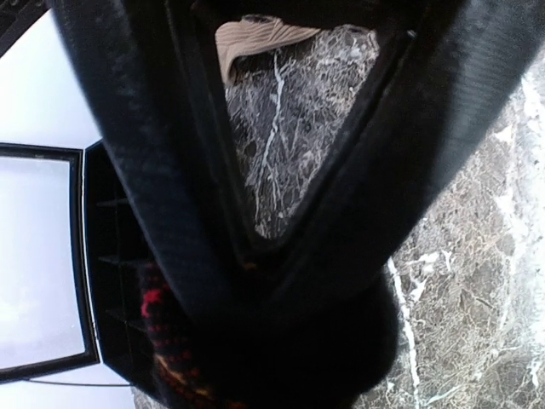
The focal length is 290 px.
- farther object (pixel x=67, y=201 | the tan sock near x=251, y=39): pixel x=67, y=201
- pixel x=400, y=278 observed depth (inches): 8.7
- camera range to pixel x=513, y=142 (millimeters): 166
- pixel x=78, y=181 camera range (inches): 15.8
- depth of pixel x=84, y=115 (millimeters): 456
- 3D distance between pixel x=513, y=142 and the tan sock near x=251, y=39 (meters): 0.283
